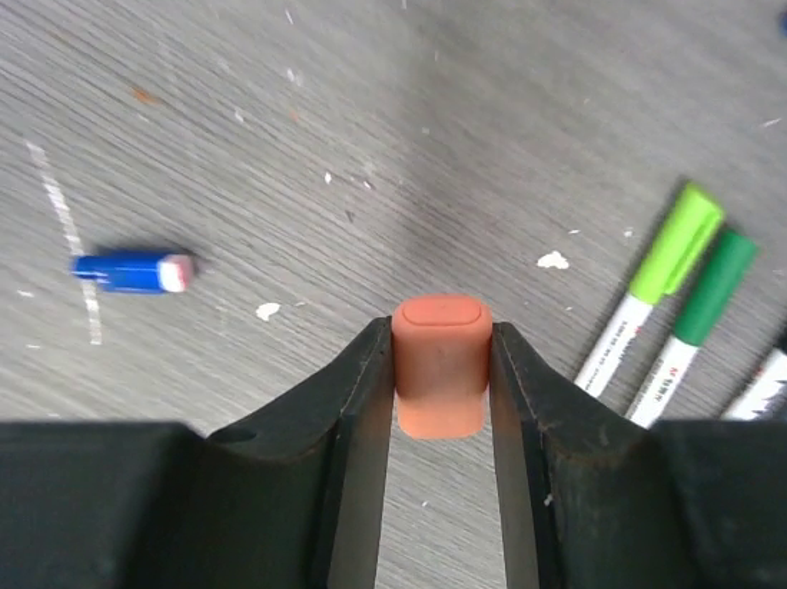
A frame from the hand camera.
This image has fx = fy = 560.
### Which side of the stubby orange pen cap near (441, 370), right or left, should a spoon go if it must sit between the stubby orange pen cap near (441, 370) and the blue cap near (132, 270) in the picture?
left

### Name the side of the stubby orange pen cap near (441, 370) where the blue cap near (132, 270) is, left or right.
left

